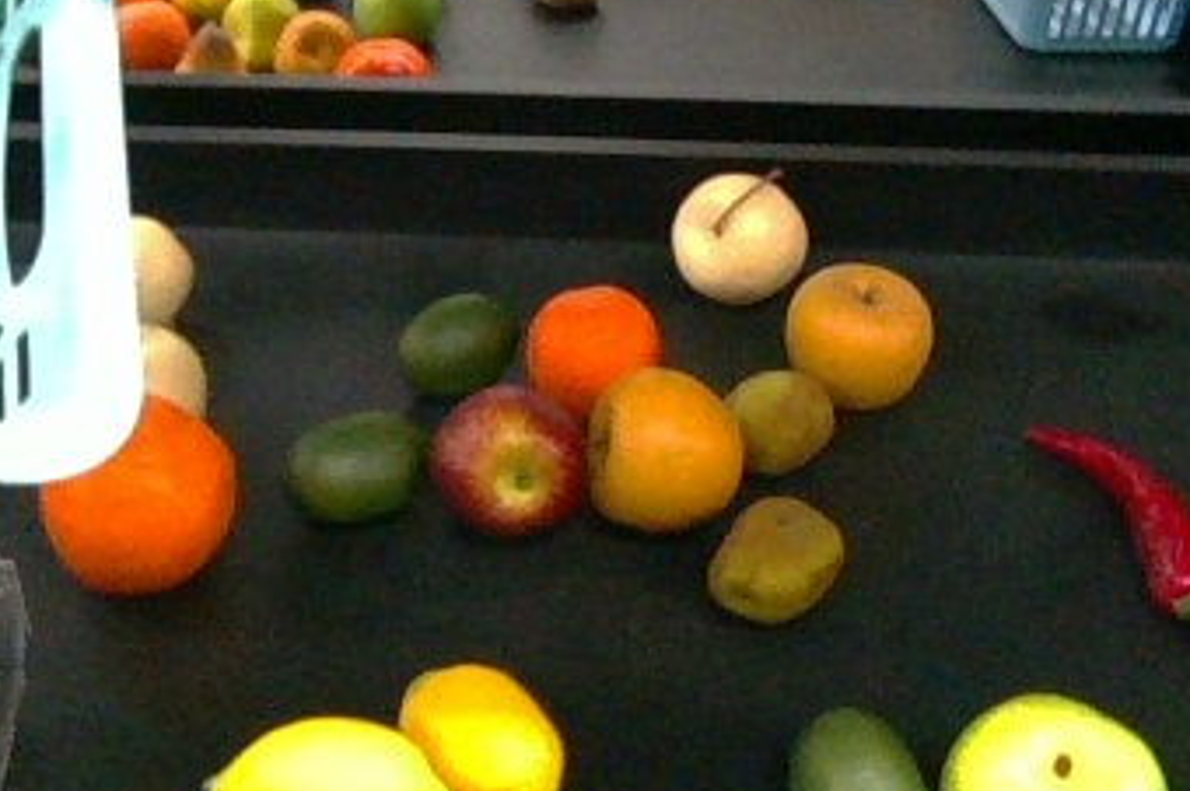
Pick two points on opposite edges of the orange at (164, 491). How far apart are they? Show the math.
Actual size: about 9.6 cm
Endpoints: (70, 572), (222, 442)
Apparent size = sqrt((222 - 70)^2 + (572 - 442)^2) = 200 px
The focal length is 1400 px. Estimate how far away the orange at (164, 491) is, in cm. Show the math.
Distance = focal length * actual size / apparent size = 1400 * 9.6 / 200 = 67.2 cm
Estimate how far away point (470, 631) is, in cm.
69.3
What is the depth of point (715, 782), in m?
0.609
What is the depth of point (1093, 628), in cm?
68.4
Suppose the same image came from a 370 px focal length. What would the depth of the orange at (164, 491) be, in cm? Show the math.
Distance = focal length * actual size / apparent size = 370 * 9.6 / 200 = 17.8 cm
